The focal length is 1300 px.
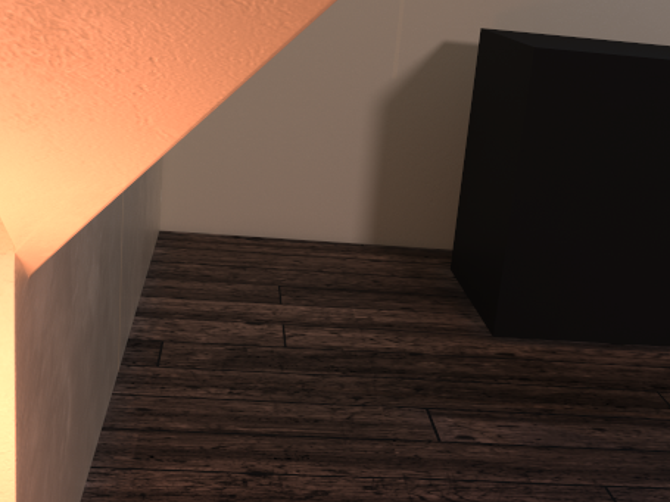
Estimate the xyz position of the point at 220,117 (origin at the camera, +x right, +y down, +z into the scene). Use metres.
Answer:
(-0.38, -0.44, 4.45)

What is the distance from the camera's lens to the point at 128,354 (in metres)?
3.14

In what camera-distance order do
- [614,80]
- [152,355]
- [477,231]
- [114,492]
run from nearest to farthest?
[114,492] → [152,355] → [614,80] → [477,231]

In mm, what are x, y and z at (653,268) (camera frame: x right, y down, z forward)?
(862, 46, 3506)

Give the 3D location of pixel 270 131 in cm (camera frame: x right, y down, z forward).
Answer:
(-21, -39, 447)

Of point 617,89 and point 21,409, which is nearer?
point 21,409

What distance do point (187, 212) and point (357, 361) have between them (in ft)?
4.83

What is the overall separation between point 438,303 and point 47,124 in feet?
9.22

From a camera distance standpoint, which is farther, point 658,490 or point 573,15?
point 573,15

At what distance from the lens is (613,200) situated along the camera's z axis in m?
3.45

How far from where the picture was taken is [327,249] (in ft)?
14.6

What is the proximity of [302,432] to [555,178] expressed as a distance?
1.12m

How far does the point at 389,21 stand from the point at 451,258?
0.81 metres

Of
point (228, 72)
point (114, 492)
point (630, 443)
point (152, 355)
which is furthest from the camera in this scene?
point (152, 355)

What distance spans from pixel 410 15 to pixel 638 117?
4.00 ft

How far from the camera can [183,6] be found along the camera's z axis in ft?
2.91

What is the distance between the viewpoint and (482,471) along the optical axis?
2.55 meters

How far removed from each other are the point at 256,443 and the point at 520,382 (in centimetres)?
81

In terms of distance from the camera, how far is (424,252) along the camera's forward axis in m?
4.53

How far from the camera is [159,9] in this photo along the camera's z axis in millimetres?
891

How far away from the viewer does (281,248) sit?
441 centimetres

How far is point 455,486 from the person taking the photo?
247cm

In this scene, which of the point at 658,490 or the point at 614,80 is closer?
the point at 658,490
